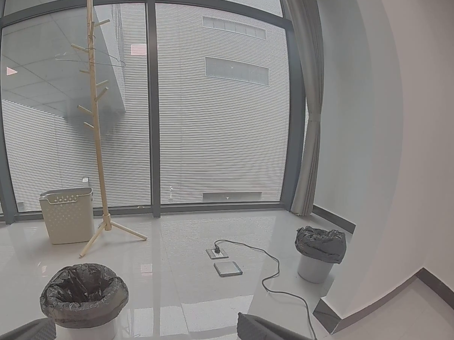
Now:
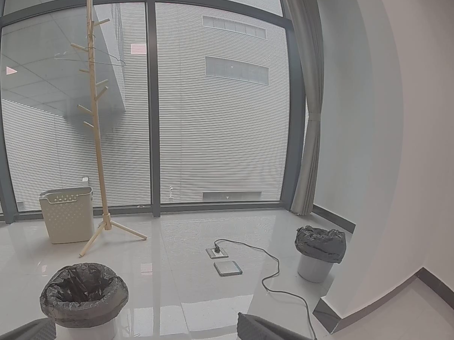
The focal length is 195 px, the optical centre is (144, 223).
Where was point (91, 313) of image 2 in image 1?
[91, 314]
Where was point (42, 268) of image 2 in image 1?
[42, 268]
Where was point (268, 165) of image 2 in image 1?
[268, 166]
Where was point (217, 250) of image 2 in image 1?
[217, 250]
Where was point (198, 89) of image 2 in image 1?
[198, 90]
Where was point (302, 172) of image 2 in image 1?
[302, 173]
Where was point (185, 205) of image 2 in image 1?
[185, 206]
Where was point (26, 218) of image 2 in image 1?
[26, 219]
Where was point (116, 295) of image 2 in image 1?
[116, 295]
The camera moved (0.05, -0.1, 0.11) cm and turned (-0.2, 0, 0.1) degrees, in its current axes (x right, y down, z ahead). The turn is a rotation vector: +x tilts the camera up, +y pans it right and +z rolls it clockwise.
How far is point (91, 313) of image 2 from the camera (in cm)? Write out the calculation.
In image 1: (91, 314)
Lens distortion: too large to triangulate
Depth: about 51.0 cm
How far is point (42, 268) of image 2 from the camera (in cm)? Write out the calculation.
In image 1: (42, 268)
Lens distortion: too large to triangulate
Depth: about 108.1 cm
